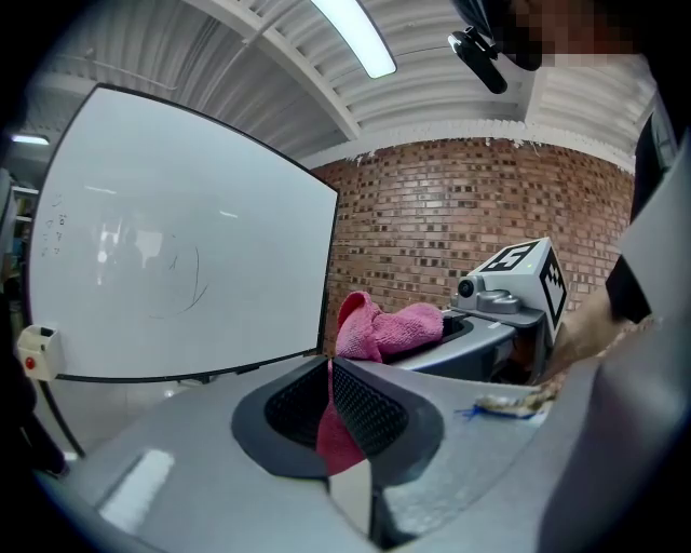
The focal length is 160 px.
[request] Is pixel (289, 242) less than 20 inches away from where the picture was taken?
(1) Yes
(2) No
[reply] (2)
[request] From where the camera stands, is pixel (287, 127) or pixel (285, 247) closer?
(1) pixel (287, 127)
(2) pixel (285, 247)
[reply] (2)
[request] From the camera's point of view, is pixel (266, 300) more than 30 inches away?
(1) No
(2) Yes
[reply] (1)
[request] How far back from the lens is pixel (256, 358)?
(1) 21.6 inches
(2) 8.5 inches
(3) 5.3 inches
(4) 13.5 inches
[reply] (1)
